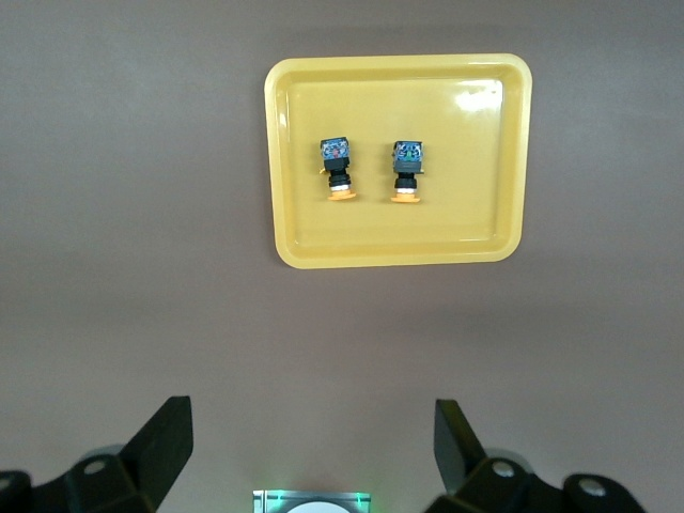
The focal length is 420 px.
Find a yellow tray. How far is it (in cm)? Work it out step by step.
Location: (462, 104)
Edge pixels: (271, 164), (526, 157)
Apparent size = sqrt((526 - 271)^2 + (164 - 157)^2) = 255 px
True size: about 33.3 cm
Distance from the camera = focal length * true size / apparent size = 420 * 33.3 / 255 = 54.8 cm
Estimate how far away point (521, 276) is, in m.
0.602
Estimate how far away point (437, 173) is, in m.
0.565
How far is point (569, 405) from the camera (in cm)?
65.6
